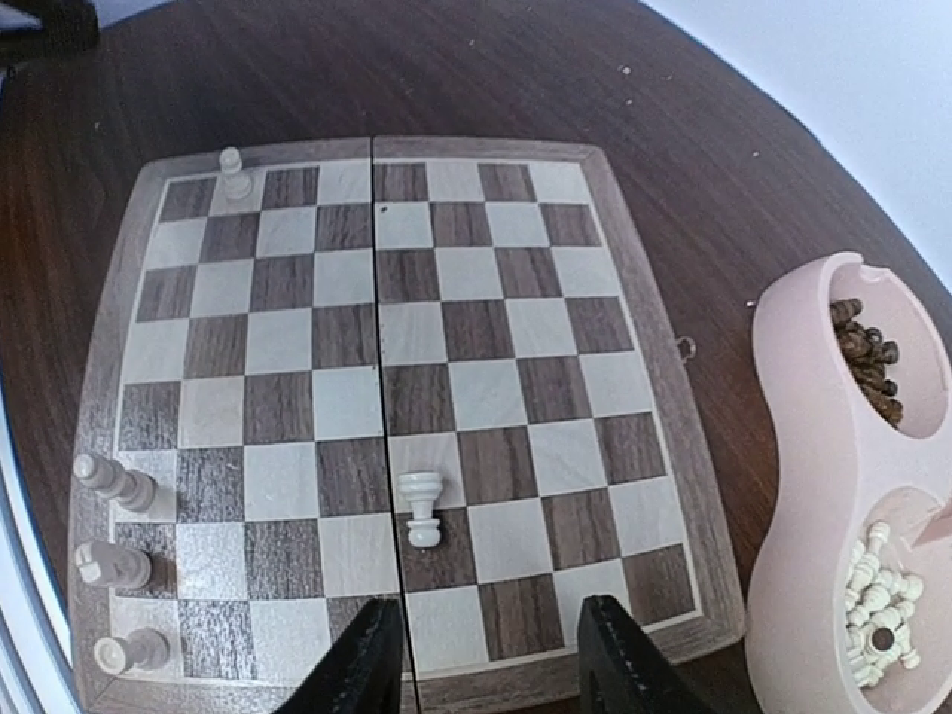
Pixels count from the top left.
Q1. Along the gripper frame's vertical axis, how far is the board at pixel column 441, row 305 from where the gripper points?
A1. Up 1.6 centimetres

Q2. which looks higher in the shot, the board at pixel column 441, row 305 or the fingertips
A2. The board at pixel column 441, row 305

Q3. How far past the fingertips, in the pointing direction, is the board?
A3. About 15.3 centimetres

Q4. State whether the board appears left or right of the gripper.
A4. Left

